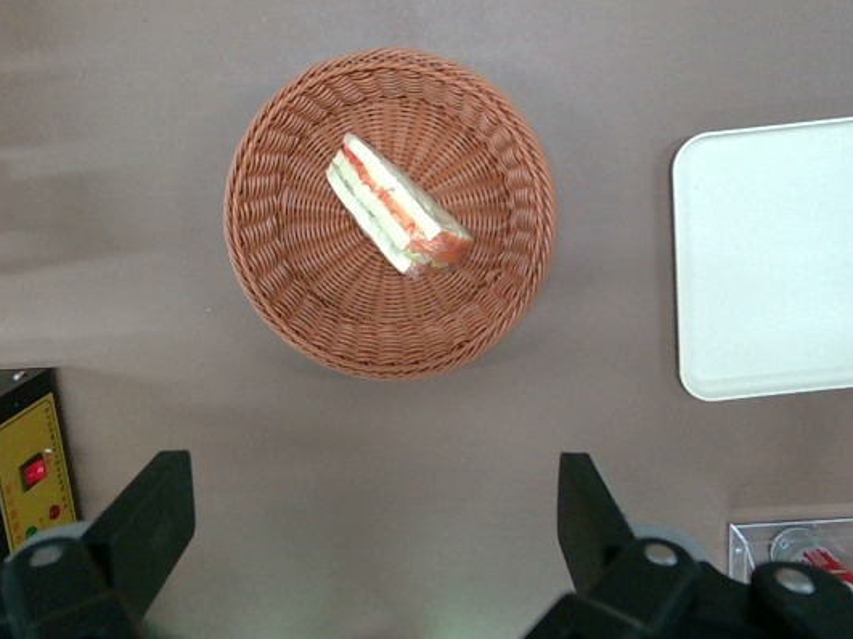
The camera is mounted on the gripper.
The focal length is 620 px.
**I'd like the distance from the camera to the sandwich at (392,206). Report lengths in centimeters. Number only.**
50.3

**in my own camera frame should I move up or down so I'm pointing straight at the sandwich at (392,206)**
up

